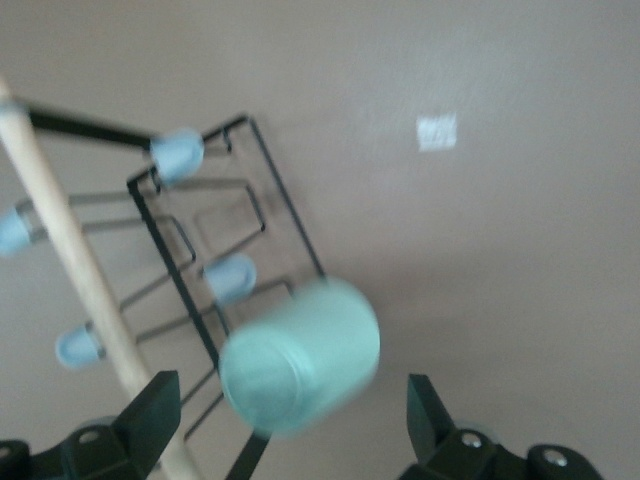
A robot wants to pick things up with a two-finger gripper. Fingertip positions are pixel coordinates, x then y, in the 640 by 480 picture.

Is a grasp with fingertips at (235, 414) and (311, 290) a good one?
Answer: Yes

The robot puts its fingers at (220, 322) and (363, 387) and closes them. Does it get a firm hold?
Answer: Yes

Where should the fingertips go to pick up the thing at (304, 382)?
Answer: [[291, 439], [314, 291]]

